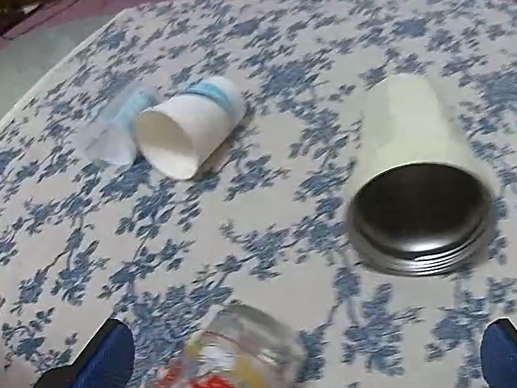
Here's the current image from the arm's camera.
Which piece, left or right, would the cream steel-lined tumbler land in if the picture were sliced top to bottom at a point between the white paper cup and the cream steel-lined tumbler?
Right.
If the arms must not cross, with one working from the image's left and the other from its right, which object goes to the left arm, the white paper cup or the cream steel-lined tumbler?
The white paper cup.
